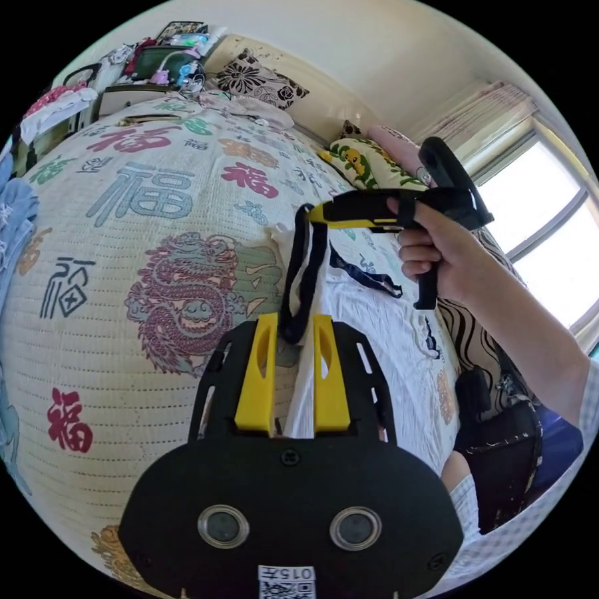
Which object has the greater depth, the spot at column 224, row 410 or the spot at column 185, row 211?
spot at column 185, row 211

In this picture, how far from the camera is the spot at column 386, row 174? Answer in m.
0.782

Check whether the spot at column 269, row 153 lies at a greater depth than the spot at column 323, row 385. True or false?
True.

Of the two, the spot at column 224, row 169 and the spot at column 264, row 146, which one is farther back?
spot at column 264, row 146

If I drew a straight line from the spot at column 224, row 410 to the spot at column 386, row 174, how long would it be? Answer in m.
1.105

